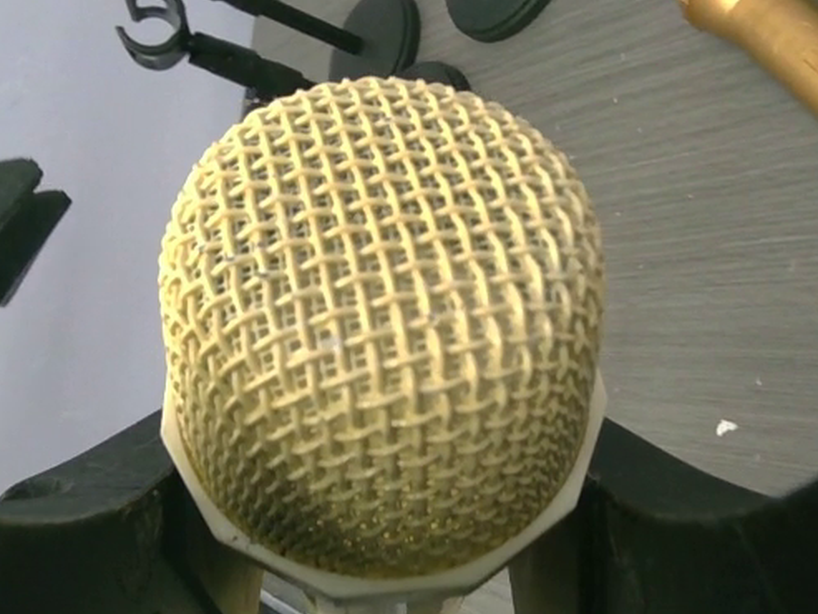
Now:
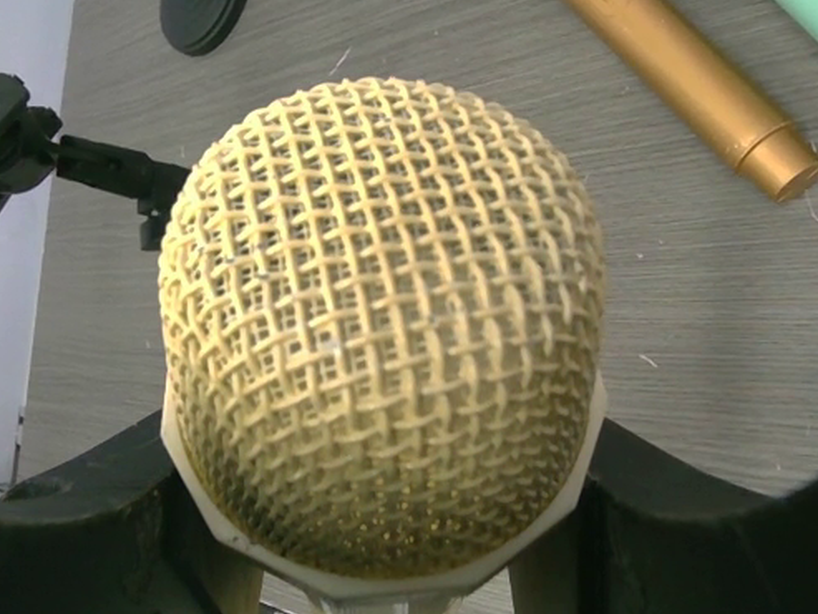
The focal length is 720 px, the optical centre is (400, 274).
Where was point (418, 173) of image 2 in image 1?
moved
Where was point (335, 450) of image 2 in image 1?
moved
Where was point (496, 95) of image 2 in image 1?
[684, 169]
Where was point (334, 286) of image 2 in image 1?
moved
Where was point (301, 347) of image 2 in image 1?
moved
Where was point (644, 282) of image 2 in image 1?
out of view
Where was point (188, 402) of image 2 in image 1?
on the gripper
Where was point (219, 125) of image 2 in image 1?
hidden
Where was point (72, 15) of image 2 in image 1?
hidden
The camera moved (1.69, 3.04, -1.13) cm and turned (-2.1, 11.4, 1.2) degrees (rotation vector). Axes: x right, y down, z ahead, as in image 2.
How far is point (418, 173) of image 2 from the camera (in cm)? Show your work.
Same point in image 1: it moved, so can't triangulate
Depth by eye ~ 7.5 cm
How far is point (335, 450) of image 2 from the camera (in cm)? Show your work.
Same point in image 1: it moved, so can't triangulate
Depth by eye ~ 6.9 cm
